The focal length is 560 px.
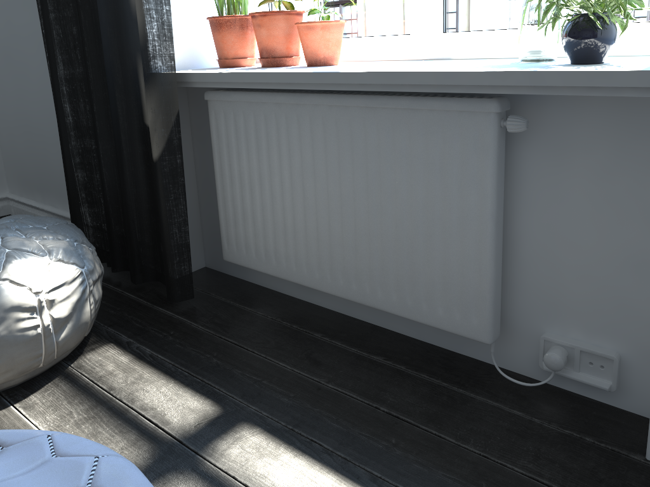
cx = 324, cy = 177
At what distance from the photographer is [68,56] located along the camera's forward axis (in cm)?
203

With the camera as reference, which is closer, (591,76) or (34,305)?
(591,76)

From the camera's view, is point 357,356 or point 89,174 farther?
point 89,174

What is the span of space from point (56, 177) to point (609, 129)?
2.39 m

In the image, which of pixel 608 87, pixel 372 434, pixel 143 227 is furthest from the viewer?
pixel 143 227

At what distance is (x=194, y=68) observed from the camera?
6.77 feet

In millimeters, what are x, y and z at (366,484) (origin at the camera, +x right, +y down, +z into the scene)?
(81, 601, 1091)

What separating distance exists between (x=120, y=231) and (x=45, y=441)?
141 centimetres

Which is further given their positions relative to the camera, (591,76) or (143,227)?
(143,227)

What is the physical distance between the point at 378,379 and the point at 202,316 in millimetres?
657

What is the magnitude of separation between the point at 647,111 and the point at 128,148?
1520 millimetres

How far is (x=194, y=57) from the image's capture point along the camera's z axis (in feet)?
6.75

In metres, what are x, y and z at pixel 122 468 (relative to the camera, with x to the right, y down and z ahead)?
(-0.25, 0.36, 0.70)

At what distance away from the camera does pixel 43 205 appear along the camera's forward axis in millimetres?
2777

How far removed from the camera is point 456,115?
4.18ft

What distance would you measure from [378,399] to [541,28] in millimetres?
950

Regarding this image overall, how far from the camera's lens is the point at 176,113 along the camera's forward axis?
1754mm

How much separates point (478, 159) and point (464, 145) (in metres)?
0.04

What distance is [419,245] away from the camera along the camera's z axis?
142cm

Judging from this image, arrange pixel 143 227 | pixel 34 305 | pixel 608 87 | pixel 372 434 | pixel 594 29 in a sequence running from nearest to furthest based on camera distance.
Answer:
pixel 608 87
pixel 594 29
pixel 372 434
pixel 34 305
pixel 143 227

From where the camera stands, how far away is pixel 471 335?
1376mm

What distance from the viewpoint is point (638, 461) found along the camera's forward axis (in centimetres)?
111

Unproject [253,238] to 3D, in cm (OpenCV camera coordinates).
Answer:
(-24, 20, 184)
